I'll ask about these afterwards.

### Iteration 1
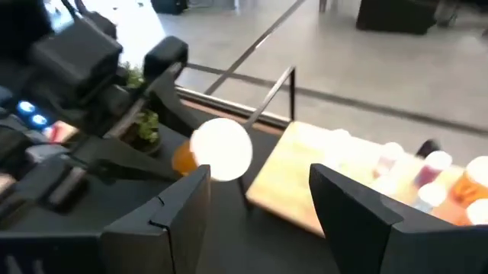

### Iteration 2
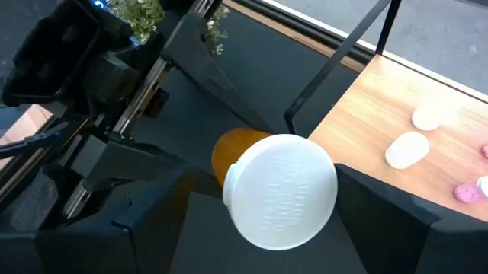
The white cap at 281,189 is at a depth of 9 centimetres.
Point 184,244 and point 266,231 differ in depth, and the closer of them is point 266,231.
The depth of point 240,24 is 54 centimetres.
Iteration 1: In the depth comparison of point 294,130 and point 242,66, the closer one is point 294,130.
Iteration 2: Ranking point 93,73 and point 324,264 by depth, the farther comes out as point 324,264.
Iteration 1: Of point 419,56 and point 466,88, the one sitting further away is point 419,56.
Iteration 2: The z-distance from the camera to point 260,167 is 9 centimetres.
